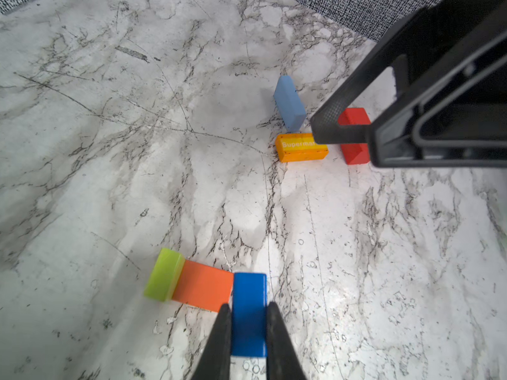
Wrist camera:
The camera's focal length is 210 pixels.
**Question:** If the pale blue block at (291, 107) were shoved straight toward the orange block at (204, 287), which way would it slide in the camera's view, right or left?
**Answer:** left

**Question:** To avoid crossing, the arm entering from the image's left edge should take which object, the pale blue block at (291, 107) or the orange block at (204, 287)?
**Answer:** the orange block

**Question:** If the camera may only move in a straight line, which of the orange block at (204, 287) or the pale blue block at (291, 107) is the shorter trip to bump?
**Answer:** the orange block

